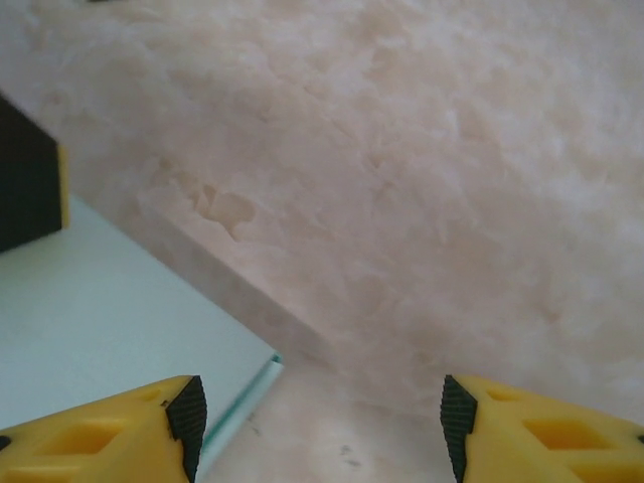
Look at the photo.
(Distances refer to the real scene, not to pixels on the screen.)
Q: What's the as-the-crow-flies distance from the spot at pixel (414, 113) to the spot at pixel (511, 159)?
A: That's roughly 8.1 centimetres.
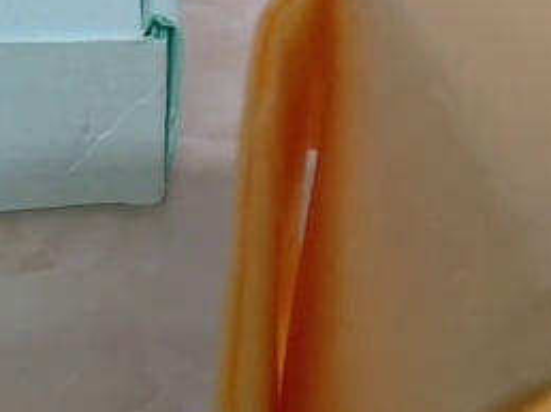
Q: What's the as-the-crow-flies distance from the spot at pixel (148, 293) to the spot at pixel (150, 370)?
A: That's roughly 1.6 centimetres.
